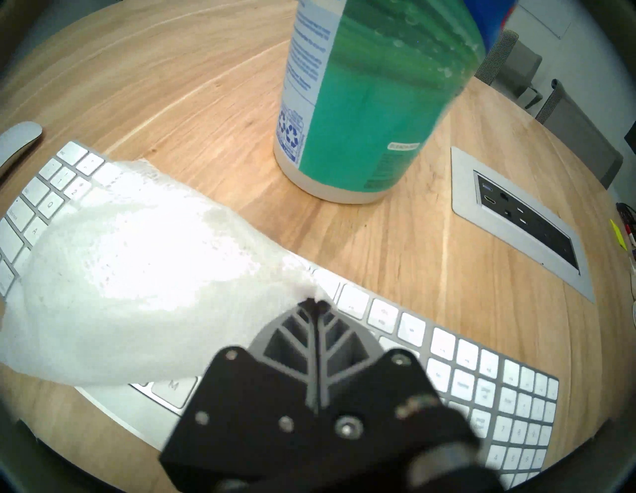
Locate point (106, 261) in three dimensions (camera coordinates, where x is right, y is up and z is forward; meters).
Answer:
(-0.108, -0.011, 0.112)

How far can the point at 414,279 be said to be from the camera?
16.4 cm

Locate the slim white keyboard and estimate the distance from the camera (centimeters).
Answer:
[464, 357], 13.3 centimeters

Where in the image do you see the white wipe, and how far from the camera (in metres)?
[131, 282], 0.111 metres

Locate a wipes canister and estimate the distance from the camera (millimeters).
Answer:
(371, 96), 109 millimeters

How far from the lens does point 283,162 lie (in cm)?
17.3

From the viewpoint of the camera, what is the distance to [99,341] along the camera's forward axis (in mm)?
94

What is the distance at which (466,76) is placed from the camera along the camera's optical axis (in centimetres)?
10.4

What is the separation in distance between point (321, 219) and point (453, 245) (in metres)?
0.113

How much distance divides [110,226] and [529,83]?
257.8 cm

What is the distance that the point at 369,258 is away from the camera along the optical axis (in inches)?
6.43

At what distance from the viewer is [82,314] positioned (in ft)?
0.318

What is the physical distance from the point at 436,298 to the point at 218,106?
24.1cm

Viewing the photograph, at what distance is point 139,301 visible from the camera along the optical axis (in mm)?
108

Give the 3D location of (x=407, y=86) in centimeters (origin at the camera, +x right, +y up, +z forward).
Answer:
(4.3, 7.1, 10.3)

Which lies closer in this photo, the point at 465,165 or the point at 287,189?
the point at 287,189

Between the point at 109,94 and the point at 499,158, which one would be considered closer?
the point at 109,94

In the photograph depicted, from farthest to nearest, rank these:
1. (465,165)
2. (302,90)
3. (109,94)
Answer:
(465,165)
(109,94)
(302,90)

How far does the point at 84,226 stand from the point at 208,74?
8.09 inches

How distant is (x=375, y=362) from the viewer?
2.58 inches
